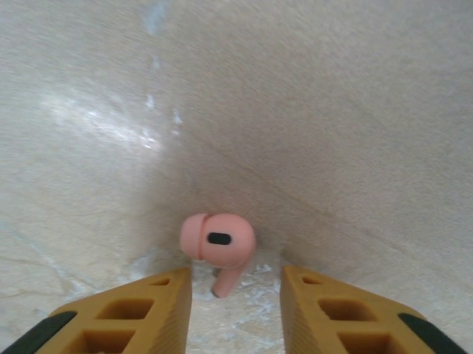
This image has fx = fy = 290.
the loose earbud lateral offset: 0.2 inches left
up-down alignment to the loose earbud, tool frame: 0.7 inches up
